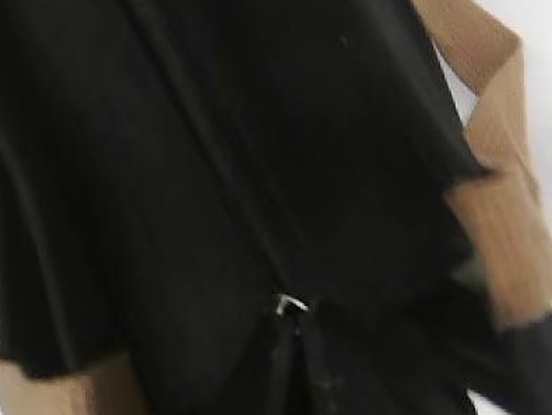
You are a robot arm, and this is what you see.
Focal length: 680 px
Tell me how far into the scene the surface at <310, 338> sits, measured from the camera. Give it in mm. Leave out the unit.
106
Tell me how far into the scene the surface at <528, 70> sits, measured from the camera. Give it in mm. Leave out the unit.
280
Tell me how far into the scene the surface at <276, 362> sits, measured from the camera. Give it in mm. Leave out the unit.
98
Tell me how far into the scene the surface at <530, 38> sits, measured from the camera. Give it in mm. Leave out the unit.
280
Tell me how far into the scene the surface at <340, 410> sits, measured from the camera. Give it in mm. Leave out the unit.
86
